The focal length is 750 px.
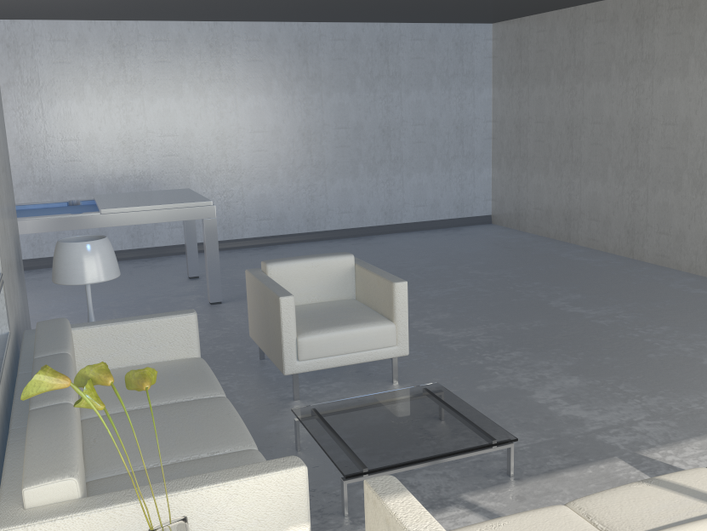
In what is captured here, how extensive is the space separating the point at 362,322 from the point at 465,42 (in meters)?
6.02

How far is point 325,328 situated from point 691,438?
1901 mm

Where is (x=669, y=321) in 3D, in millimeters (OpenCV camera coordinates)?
(2247, 395, 5334)

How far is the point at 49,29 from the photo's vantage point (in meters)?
7.57

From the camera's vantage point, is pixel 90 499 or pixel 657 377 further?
pixel 657 377

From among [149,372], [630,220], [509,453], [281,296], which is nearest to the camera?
[149,372]

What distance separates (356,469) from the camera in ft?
9.61

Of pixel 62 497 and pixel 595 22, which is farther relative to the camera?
pixel 595 22

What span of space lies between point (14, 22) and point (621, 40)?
19.4ft

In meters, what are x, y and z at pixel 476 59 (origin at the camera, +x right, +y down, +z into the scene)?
(1.52, -2.54, 9.33)

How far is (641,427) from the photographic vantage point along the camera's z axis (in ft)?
12.0

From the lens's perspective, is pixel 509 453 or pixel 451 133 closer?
pixel 509 453

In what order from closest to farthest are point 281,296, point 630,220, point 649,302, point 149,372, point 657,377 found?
point 149,372
point 281,296
point 657,377
point 649,302
point 630,220

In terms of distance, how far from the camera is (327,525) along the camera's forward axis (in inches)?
114

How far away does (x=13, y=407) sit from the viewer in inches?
103

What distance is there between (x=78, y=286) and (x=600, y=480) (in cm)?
537

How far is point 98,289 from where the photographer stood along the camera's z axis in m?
6.91

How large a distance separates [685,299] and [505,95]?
4.14 meters

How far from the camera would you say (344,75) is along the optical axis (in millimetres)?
8757

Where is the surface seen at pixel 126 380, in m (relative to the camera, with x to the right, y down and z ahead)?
(-0.58, 0.29, 1.93)

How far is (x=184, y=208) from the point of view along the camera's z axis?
19.7ft

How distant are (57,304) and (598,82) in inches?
220

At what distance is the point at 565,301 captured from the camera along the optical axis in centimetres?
594
